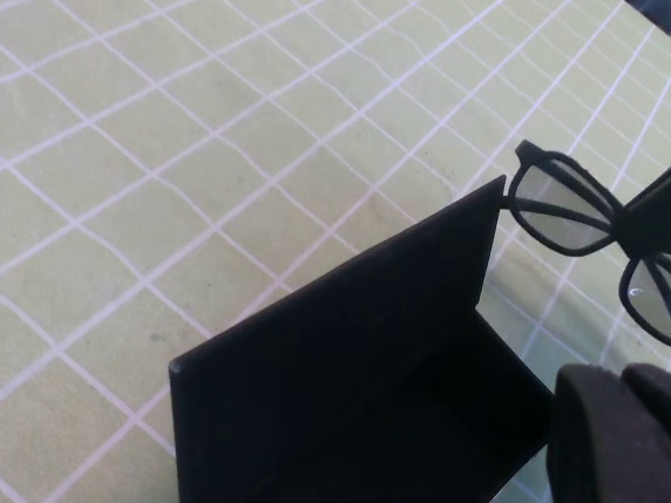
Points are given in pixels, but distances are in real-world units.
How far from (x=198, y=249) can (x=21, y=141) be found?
3.60 inches

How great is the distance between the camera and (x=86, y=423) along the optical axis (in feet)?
0.84

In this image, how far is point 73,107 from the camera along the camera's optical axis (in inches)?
13.52

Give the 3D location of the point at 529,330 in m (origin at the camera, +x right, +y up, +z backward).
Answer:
(0.110, -0.045, -0.401)

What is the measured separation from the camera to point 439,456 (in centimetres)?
29.1

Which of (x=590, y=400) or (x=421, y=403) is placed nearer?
(x=590, y=400)

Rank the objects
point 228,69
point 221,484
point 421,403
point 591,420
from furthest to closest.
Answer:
point 228,69 > point 421,403 > point 221,484 > point 591,420

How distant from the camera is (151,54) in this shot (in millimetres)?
386

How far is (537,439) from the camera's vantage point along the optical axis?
30.9 cm

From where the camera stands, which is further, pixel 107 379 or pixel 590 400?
pixel 107 379

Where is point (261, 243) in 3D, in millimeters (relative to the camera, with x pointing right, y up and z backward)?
(-36, 4, -338)

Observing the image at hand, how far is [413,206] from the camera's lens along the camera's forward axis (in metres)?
0.40

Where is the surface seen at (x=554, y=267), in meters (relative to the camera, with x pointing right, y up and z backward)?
(0.136, -0.010, -0.439)

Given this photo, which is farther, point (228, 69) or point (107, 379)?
point (228, 69)

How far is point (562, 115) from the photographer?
1.725 feet

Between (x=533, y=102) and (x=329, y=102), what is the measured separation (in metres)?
0.18

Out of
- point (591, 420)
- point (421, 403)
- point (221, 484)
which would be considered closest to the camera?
point (591, 420)

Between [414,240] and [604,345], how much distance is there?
213 mm

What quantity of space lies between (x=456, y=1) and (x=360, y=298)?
390 millimetres

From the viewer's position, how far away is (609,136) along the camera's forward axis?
21.08 inches

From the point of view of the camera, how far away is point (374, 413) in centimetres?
29.3

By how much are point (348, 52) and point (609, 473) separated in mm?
411

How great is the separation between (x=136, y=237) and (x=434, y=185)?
0.596 feet
